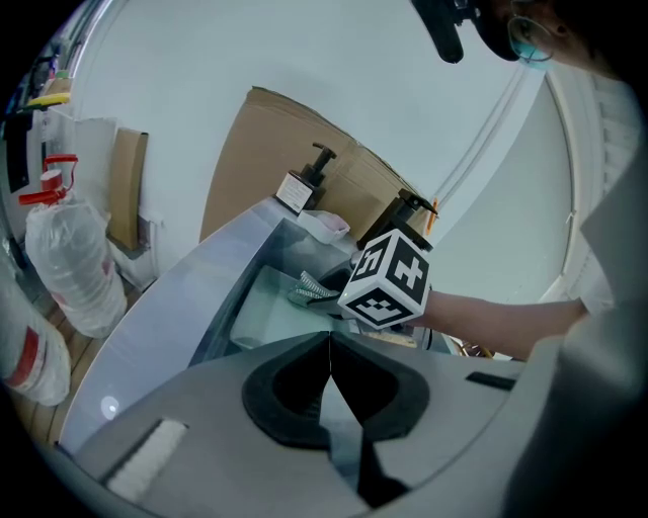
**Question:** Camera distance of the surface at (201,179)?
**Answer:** 34.8 cm

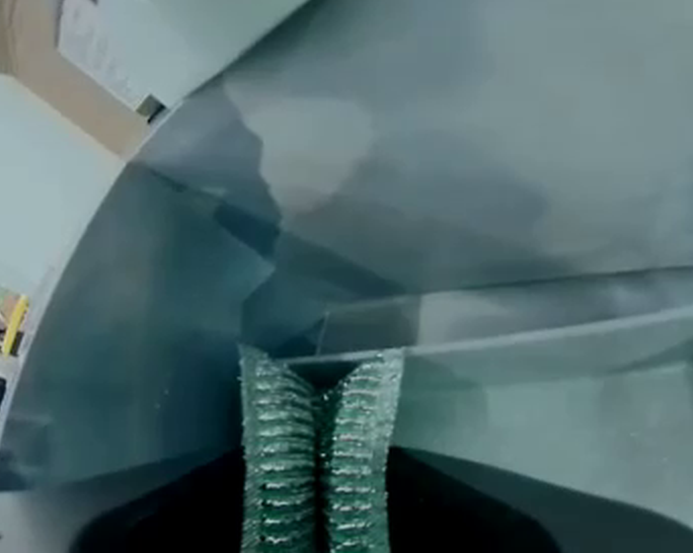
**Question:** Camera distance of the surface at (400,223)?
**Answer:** 11.0 cm

